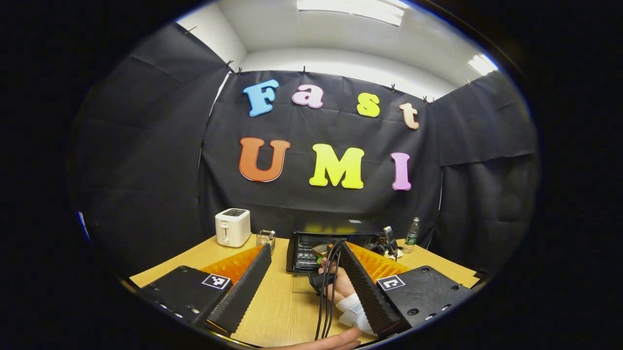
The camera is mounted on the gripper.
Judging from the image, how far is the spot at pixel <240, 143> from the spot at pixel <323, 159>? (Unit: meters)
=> Approx. 0.508 m
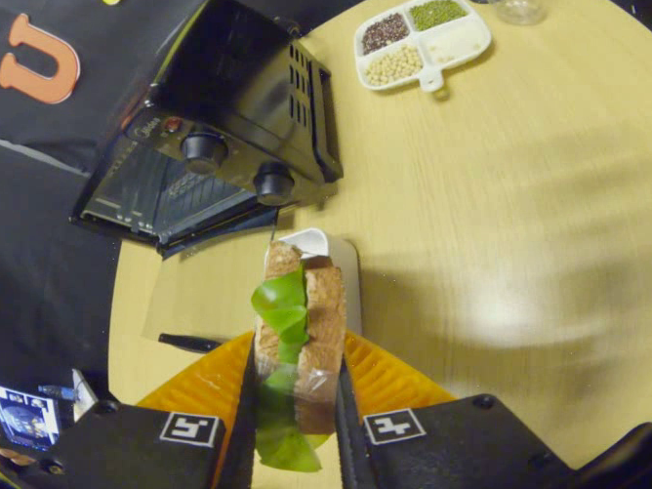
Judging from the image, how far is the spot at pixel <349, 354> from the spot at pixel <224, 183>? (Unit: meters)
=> Approx. 0.322 m
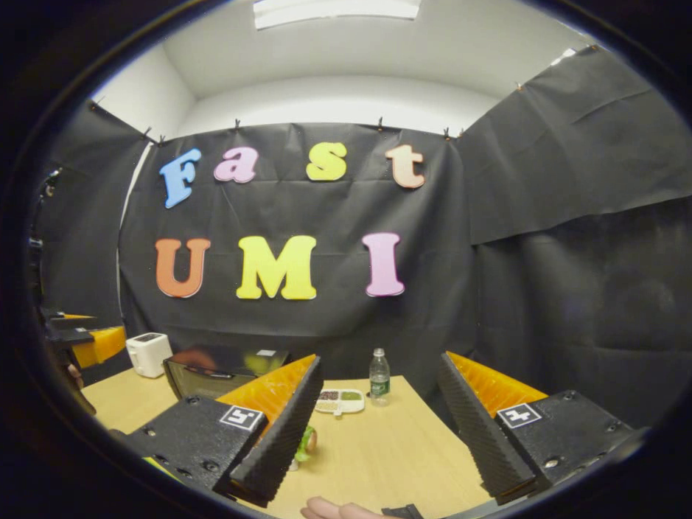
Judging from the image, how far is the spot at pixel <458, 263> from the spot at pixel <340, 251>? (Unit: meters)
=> Approx. 0.536 m
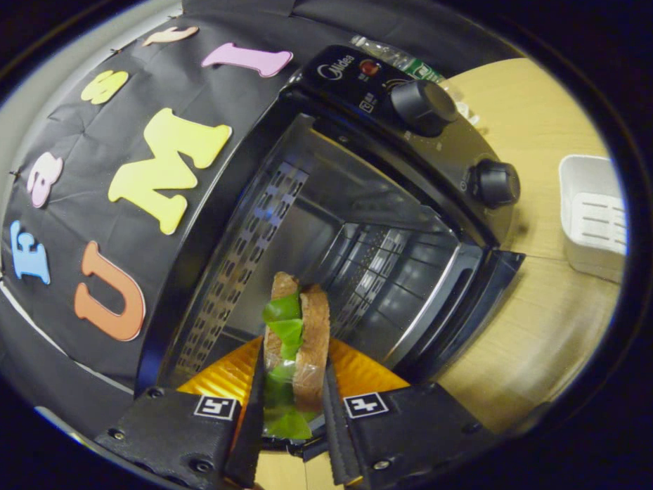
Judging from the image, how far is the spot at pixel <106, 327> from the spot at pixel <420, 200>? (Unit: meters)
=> Approx. 0.804 m
